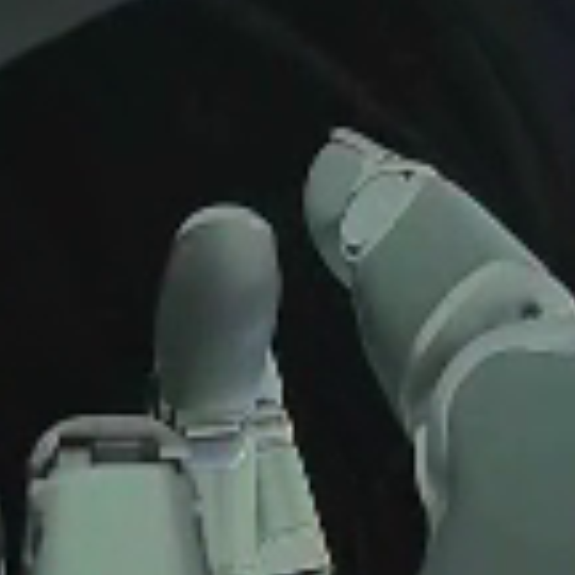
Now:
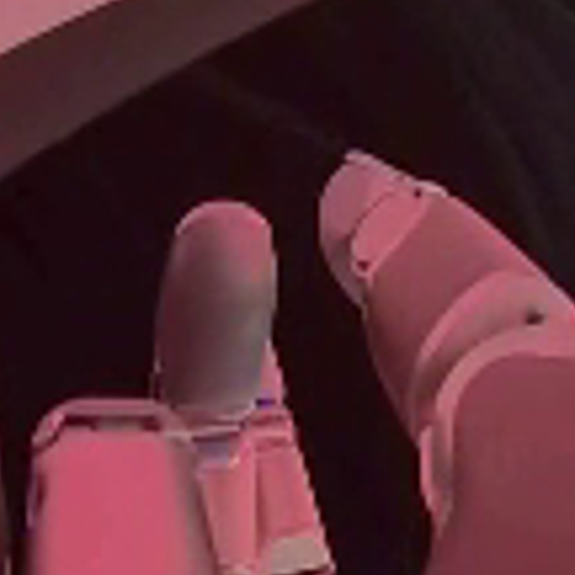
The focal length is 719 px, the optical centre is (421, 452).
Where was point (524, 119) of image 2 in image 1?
[525, 76]
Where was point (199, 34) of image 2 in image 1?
out of view
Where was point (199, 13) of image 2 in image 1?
out of view
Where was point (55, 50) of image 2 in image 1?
out of view
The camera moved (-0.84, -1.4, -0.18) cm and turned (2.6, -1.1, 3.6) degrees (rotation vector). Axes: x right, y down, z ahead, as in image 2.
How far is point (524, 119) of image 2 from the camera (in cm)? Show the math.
Same point in image 1: (525, 76)
Lens distortion: too large to triangulate
Depth ≈ 114.7 cm
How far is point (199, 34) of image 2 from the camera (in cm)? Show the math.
Same point in image 1: out of view, so can't triangulate
Depth ≈ 37.0 cm
